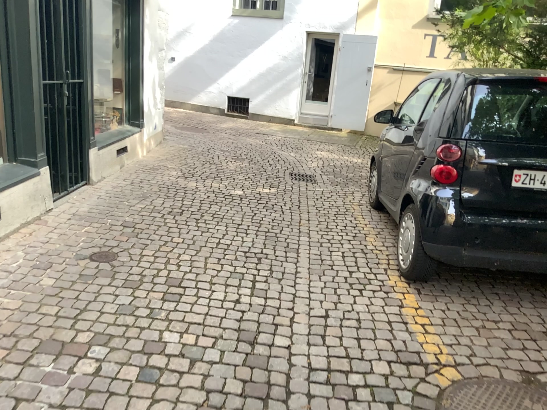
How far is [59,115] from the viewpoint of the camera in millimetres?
4102

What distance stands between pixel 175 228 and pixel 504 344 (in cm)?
260

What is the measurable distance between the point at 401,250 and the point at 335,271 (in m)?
0.52

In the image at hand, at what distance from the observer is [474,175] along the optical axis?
2910 mm

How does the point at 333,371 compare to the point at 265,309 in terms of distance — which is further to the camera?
the point at 265,309

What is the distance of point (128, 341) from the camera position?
7.52 ft

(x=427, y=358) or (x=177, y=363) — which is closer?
(x=177, y=363)

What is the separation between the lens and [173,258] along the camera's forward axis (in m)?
3.33

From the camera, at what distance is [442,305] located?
2990 mm

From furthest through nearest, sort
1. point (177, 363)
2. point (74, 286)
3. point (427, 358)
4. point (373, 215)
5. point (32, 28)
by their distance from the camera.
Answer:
point (373, 215)
point (32, 28)
point (74, 286)
point (427, 358)
point (177, 363)

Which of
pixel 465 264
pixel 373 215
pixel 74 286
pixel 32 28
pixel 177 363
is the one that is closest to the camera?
pixel 177 363

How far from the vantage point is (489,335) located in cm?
266

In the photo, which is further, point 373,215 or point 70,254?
point 373,215

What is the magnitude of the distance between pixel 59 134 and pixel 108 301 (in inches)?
85.1

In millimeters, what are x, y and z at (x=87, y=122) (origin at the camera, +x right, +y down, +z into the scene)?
(-1884, -868, 4707)

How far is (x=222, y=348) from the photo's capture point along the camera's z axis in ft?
7.72

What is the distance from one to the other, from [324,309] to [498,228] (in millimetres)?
1239

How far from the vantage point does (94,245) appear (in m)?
3.36

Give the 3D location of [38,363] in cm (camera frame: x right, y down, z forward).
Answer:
(-104, 72, 205)

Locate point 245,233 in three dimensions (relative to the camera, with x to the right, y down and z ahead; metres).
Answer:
(-0.21, 0.25, 4.06)

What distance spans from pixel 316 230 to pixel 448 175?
1629 mm

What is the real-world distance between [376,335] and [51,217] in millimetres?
2771

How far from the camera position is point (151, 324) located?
2467mm
